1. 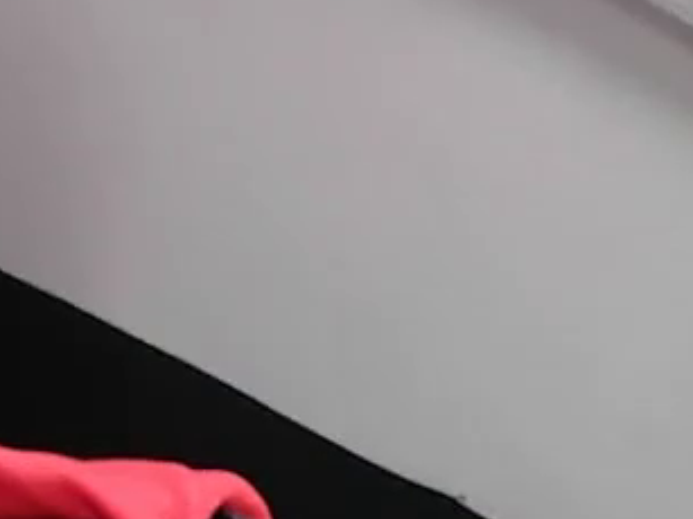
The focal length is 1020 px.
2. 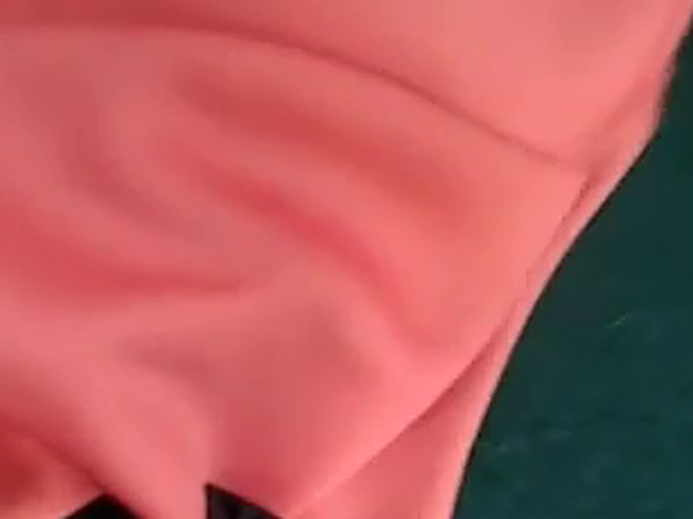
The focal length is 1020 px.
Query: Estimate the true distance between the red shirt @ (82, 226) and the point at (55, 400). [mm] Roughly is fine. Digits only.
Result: 24
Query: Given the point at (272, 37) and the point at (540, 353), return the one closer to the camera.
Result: point at (272, 37)
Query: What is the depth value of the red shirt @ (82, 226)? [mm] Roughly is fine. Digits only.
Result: 139
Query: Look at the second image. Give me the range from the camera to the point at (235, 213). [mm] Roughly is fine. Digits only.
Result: 142
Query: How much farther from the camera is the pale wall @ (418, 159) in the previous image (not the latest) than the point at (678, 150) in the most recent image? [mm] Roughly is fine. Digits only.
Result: 203
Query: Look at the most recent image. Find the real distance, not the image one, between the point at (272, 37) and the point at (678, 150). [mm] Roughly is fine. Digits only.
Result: 65
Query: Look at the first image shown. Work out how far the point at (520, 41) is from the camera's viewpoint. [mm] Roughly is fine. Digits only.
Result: 334
